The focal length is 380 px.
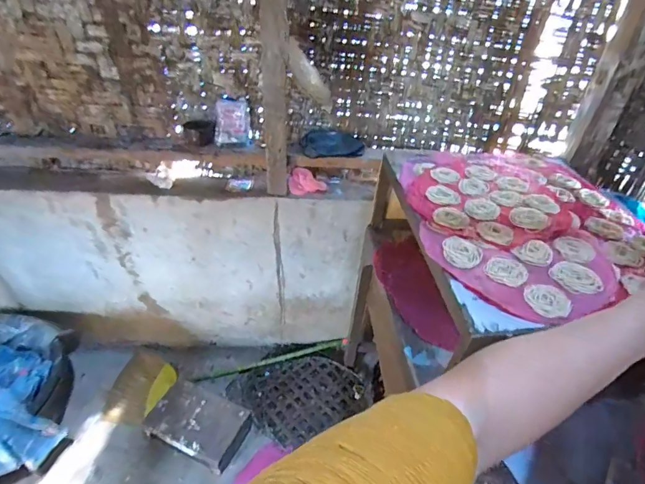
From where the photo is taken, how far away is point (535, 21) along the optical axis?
1.075 metres

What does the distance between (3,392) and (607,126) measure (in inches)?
77.18

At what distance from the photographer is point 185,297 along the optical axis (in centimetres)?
147.2

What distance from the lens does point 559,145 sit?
4.198 ft

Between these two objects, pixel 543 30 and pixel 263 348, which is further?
pixel 263 348

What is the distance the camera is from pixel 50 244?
127.8 cm

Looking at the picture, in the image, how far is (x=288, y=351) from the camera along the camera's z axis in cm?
166.9

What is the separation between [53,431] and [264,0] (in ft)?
4.420

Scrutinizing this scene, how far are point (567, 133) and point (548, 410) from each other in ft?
4.158

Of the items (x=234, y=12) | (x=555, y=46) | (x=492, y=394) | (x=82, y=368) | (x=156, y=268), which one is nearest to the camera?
(x=492, y=394)

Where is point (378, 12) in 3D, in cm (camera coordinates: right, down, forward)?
(15.9, -64.2, 104.6)

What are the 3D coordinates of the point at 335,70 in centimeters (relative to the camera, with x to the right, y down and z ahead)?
(4.2, -51.9, 113.7)

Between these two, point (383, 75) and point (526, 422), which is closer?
point (526, 422)

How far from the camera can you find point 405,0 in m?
1.036

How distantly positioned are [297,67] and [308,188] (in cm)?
39.5

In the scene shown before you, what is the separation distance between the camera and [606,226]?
78.9 centimetres

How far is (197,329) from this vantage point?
1585 millimetres

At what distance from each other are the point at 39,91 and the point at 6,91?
0.205 metres

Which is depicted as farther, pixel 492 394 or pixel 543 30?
pixel 543 30

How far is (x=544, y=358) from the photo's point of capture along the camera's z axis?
11.71 inches

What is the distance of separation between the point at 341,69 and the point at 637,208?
3.230 ft

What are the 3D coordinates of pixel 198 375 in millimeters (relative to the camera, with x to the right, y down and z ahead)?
(-520, 563, 1618)

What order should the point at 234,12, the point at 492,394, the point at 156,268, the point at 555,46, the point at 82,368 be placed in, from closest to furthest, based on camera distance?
the point at 492,394, the point at 234,12, the point at 555,46, the point at 156,268, the point at 82,368
